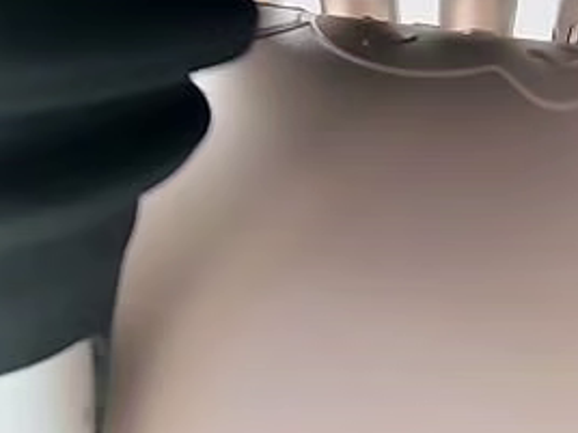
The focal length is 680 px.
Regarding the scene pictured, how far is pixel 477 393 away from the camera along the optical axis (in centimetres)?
8.0

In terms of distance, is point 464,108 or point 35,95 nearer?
point 35,95

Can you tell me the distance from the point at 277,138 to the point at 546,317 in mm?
45

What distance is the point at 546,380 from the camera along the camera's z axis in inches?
3.06

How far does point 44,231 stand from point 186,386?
3.5 centimetres

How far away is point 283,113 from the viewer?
0.325 ft

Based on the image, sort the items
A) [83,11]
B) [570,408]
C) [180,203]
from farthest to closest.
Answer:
1. [180,203]
2. [570,408]
3. [83,11]

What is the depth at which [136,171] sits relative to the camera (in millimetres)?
68

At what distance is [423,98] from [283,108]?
20 millimetres

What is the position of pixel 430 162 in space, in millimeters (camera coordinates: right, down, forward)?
(19, -7, 91)

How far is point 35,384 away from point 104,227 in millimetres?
19

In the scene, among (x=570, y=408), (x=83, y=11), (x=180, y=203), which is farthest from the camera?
(x=180, y=203)

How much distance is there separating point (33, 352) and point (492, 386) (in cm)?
5.0

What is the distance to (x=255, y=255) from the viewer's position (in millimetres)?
94

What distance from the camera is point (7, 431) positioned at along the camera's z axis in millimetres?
78

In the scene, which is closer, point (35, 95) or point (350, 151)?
point (35, 95)

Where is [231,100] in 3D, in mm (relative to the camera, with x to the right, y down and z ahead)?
(-8, -17, 101)

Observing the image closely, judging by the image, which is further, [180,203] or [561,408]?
[180,203]

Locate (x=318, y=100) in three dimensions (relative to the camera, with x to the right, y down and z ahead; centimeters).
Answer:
(0.4, -1.7, 9.9)

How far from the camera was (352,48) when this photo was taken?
0.10 m

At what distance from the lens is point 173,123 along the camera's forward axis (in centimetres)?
7.0

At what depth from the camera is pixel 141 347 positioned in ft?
0.31
